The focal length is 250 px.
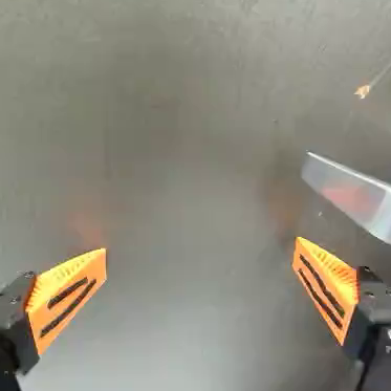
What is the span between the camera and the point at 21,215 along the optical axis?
0.201 meters

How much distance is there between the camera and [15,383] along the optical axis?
0.284 ft

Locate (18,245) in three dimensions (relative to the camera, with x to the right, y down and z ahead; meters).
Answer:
(-0.152, 0.043, 0.213)

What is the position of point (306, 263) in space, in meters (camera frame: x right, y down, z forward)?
(0.071, 0.044, 0.162)

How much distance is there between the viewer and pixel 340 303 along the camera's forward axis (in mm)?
123

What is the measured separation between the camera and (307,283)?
162 mm

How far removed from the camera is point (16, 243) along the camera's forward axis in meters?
0.213

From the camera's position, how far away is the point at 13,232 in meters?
0.208

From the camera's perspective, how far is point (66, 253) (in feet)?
0.737

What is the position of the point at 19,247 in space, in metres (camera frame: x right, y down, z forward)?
(-0.152, 0.044, 0.214)

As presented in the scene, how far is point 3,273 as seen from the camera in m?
0.224

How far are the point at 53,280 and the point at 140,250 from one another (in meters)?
0.091

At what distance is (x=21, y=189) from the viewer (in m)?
0.192
